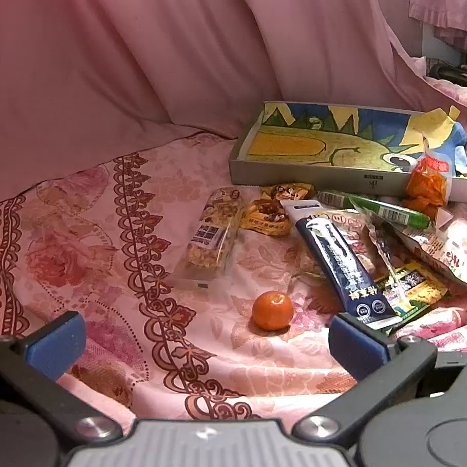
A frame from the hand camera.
In a 1x2 grid whose cells are indexed by increasing x, which cell contains the dark blue sachet seen at (342, 264), column 0 or column 1?
a) column 1 b) column 0

a) column 1

Quick one: tapping the nut bar to move it farther from the dark blue sachet seen at (342, 264). left or right side, as seen in the image?
a) right b) left

a) right

The shallow grey box seen at (307, 175) would end up on which side, left or right, if the picture were turned through 360°?
a) left b) right

b) right

